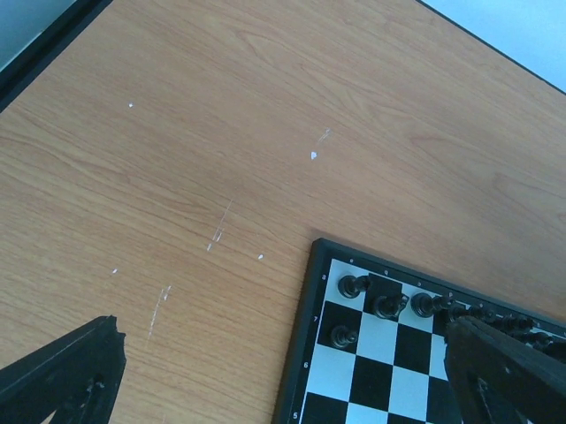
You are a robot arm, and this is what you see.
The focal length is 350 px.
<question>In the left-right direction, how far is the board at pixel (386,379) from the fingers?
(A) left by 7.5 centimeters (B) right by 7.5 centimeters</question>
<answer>B</answer>
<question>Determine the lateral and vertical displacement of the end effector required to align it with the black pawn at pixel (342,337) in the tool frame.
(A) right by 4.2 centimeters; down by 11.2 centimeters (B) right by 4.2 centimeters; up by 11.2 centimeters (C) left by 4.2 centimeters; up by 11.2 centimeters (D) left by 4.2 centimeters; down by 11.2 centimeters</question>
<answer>A</answer>
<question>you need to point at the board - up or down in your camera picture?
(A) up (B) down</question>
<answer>B</answer>
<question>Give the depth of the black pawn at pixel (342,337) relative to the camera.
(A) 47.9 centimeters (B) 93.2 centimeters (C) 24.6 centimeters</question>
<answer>C</answer>
